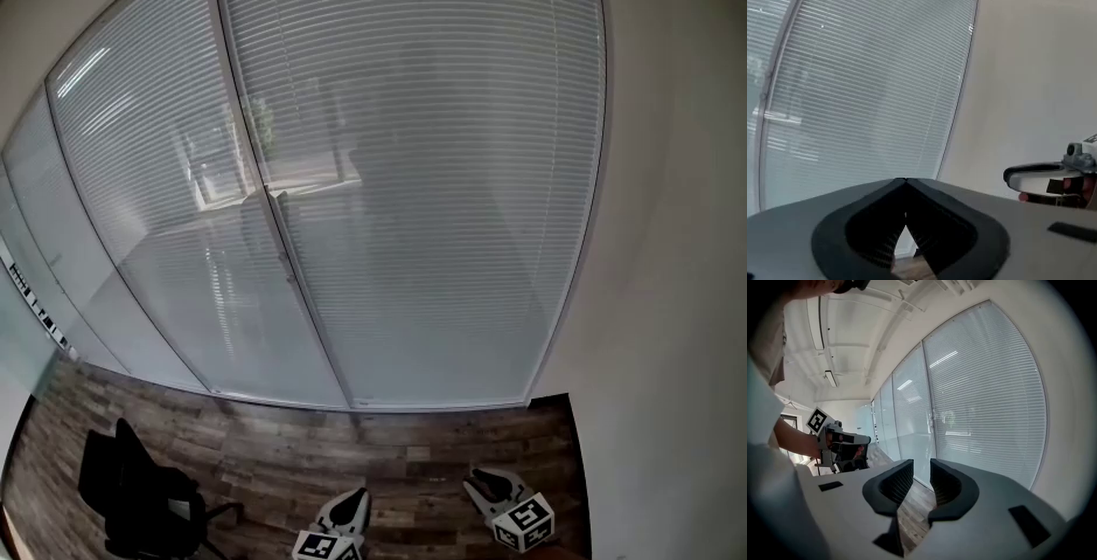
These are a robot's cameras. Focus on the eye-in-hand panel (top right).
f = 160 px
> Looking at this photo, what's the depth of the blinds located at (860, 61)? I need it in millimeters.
764 millimeters.
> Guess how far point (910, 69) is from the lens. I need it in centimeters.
Estimated at 91.0 centimeters.
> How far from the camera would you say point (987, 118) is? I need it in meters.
Its depth is about 1.240 meters.
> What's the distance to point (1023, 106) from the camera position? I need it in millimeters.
The camera is 1042 millimeters from point (1023, 106).
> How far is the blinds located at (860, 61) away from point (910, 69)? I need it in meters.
Roughly 0.302 meters in a straight line.
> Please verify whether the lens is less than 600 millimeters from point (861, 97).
no
